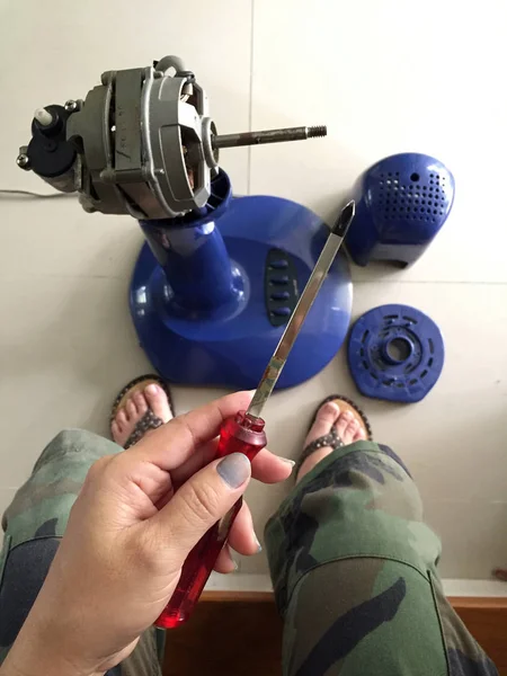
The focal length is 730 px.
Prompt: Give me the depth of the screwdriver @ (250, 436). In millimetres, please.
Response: 305

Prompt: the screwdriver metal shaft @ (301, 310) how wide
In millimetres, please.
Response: 5

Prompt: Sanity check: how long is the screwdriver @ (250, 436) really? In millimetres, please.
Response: 193

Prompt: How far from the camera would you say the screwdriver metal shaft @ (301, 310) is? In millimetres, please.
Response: 302

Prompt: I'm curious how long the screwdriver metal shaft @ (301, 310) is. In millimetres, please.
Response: 98

